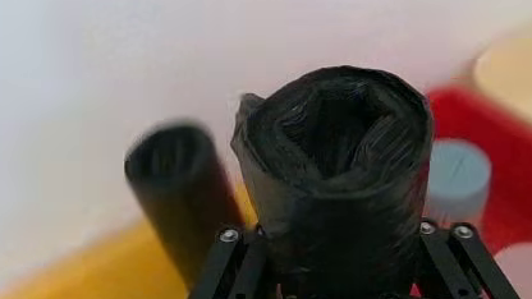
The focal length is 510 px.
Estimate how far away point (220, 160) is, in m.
0.239
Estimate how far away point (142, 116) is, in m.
0.282
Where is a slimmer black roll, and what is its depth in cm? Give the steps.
Location: (175, 173)
Endpoints: (148, 219), (226, 180)
Apparent size = sqrt((226 - 148)^2 + (219 - 180)^2) = 87 px
Actual size ≈ 3.9 cm
Depth = focal length * actual size / apparent size = 510 * 3.9 / 87 = 22.9 cm
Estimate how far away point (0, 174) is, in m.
0.251
